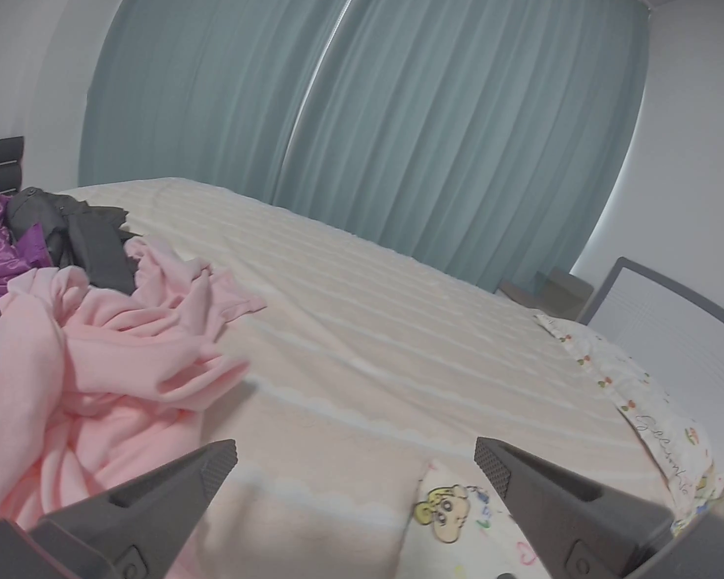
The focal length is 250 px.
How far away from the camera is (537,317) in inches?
31.94

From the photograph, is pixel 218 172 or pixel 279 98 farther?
pixel 218 172

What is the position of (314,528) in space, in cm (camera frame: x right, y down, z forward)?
(-2.7, 13.6, 10.7)

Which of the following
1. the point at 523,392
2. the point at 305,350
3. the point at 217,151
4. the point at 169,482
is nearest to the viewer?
the point at 169,482

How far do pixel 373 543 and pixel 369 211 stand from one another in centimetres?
123.2

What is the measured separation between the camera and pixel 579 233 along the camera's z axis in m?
1.18

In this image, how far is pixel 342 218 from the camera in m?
1.24

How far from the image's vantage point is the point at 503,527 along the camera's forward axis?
12.9 cm

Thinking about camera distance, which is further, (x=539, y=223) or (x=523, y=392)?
(x=539, y=223)

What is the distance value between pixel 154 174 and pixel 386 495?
183.6cm

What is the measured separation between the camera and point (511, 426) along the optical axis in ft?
0.84

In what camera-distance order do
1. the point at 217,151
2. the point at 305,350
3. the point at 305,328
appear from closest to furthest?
the point at 305,350 → the point at 305,328 → the point at 217,151

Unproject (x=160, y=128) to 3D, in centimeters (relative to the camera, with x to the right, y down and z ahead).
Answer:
(-113.0, -95.8, 108.7)

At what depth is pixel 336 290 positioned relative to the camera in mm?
422

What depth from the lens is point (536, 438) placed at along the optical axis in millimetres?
250

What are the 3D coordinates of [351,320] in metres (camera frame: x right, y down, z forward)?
(-0.015, 0.043, 0.348)

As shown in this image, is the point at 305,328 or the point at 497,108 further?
the point at 497,108

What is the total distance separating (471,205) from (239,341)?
1.24 metres

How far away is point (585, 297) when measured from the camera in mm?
1016

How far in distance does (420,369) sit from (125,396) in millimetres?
291

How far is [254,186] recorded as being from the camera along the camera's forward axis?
1184 mm

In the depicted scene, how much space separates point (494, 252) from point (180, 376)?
1440 millimetres

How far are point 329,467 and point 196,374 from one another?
0.352 ft
